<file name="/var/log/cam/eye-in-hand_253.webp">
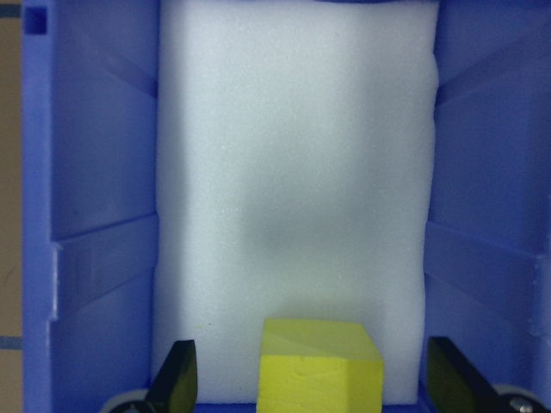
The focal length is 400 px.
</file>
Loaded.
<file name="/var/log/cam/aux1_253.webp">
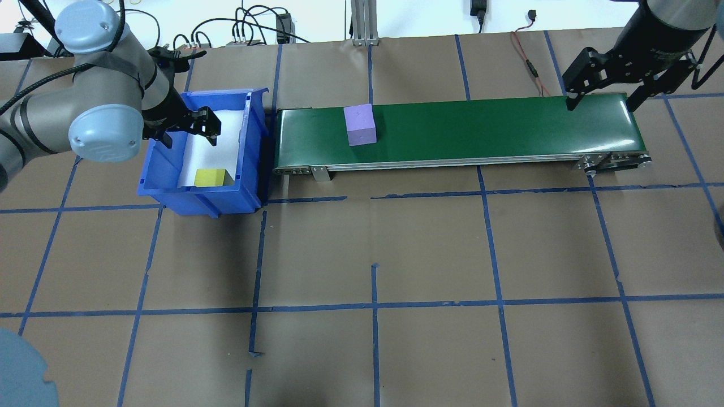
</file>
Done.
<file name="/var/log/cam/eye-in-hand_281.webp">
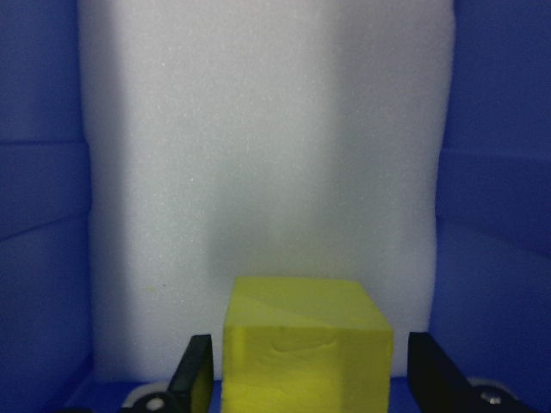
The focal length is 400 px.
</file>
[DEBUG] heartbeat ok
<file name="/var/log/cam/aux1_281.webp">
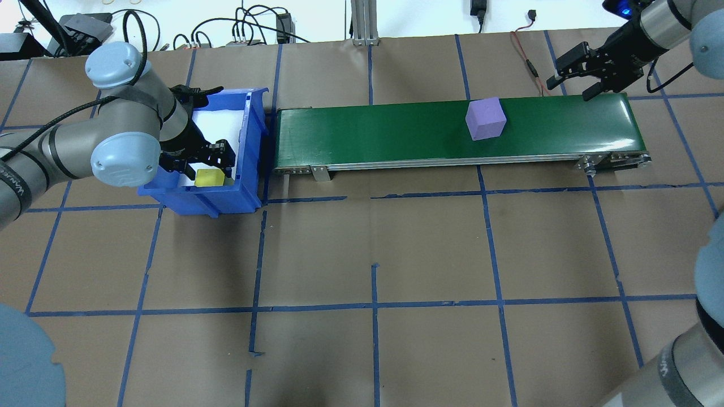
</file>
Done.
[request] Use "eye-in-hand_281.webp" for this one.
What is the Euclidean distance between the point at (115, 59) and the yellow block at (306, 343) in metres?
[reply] 0.149
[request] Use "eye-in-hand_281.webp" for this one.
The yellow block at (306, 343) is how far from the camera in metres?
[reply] 0.141
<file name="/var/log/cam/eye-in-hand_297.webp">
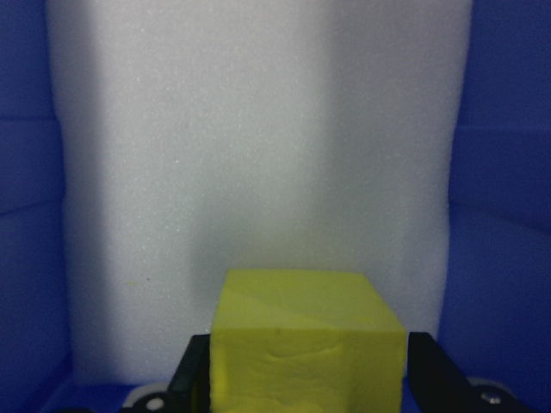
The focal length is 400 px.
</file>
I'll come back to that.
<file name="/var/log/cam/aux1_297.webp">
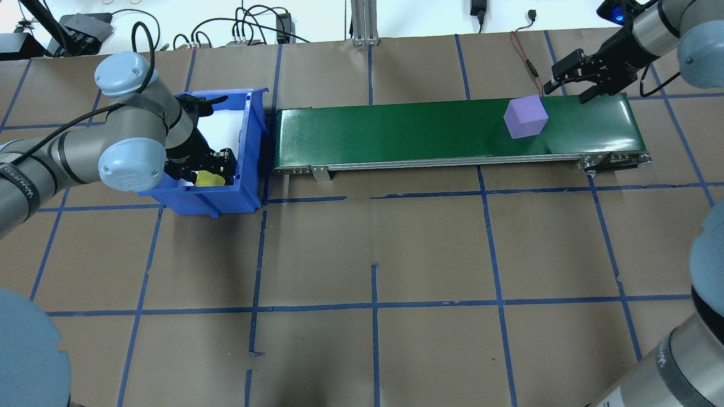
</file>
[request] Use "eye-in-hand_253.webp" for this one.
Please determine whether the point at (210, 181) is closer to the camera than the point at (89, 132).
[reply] no
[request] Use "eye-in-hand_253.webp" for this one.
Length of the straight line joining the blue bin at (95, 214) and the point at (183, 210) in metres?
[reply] 0.076
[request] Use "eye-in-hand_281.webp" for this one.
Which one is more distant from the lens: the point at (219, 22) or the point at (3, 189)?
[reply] point at (219, 22)
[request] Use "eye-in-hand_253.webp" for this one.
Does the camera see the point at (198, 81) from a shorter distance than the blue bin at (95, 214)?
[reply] no
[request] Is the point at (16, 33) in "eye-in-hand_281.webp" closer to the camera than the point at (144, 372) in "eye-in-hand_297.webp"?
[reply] yes
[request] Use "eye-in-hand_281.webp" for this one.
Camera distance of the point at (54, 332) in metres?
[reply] 0.166
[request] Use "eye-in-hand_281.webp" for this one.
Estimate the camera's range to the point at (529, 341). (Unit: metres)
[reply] 0.137
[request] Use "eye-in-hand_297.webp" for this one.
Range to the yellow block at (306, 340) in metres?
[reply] 0.125
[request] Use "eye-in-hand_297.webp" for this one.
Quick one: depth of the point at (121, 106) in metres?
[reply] 0.165
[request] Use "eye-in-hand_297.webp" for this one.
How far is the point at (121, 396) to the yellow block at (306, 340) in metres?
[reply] 0.107
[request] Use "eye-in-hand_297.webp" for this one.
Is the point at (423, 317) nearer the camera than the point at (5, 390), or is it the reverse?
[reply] point at (5, 390)
